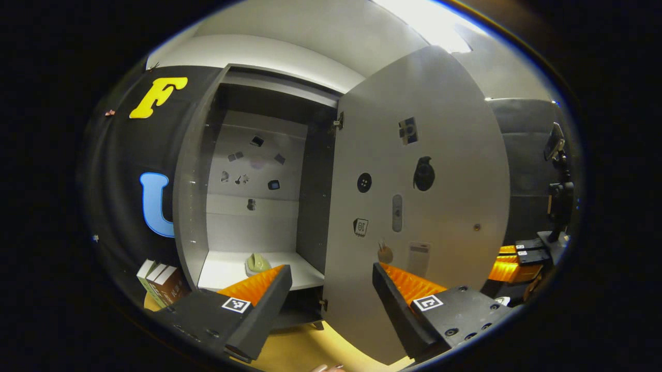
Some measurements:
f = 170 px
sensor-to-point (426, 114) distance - 0.202 metres
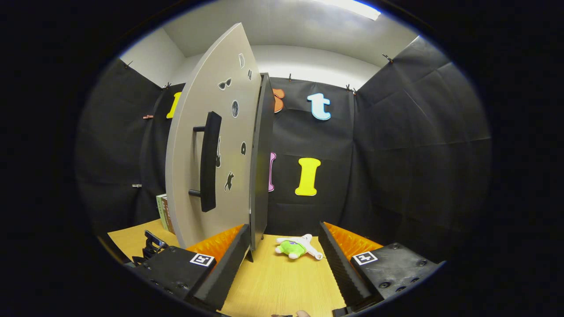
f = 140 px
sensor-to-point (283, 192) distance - 1.015 metres
